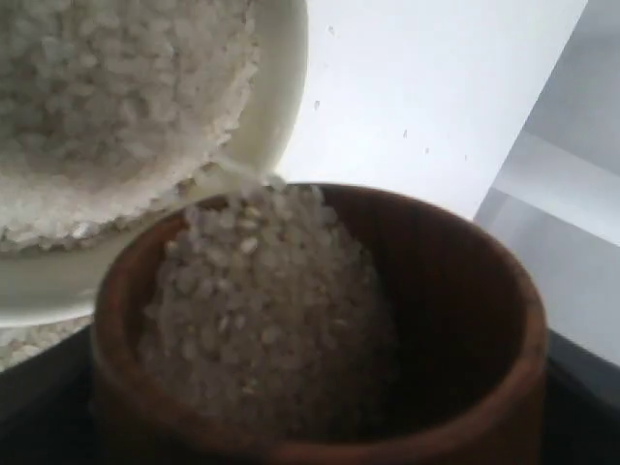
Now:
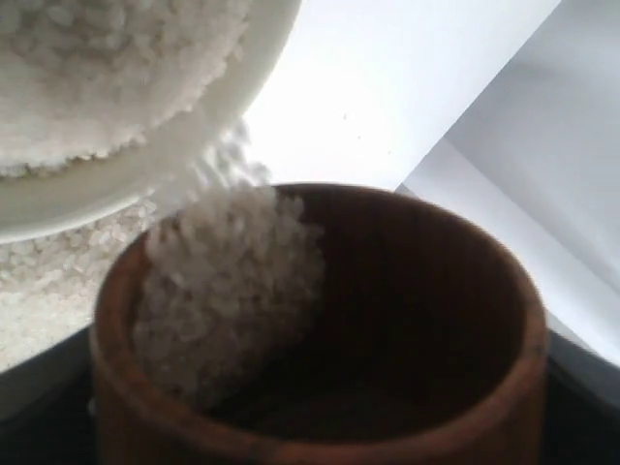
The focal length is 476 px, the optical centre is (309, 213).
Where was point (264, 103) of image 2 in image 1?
[316, 142]
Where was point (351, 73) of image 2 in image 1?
[395, 92]
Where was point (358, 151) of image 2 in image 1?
[429, 166]
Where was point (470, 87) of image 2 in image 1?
[534, 72]
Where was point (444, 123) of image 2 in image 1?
[517, 116]
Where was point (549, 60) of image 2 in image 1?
[617, 20]
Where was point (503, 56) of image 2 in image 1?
[561, 31]
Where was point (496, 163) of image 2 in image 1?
[591, 141]
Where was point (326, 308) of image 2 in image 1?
[395, 312]
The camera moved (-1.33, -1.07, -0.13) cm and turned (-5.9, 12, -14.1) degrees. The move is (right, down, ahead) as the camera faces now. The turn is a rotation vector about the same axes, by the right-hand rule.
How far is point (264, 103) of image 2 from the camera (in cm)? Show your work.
Match in image 1: (316, 142)
Lens distortion: small
Corrected for the turn = (316, 142) rotated by (5.9, -12, 14.1) degrees = (239, 81)
Disparity in x = 239 - 264 = -25 px
Pixels from centre = 239 - 309 = -70 px
Depth = (focal length × move right - pixels from centre × move ahead) / disparity = (476 × (-1.33) - (-70) × (-0.13)) / (-25) = (-633.08 - 9.1) / (-25) = -642.18 / (-25) = 25.7 cm
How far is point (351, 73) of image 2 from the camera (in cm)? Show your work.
Match in image 1: (395, 92)
Lens distortion: small
Corrected for the turn = (395, 92) rotated by (5.9, -12, 14.1) degrees = (329, 55)
Disparity in x = 329 - 351 = -22 px
Pixels from centre = 329 - 309 = 20 px
Depth = (focal length × move right - pixels from centre × move ahead) / disparity = (476 × (-1.33) - 20 × (-0.13)) / (-22) = (-633.08 - (-2.6)) / (-22) = -630.48 / (-22) = 28.7 cm
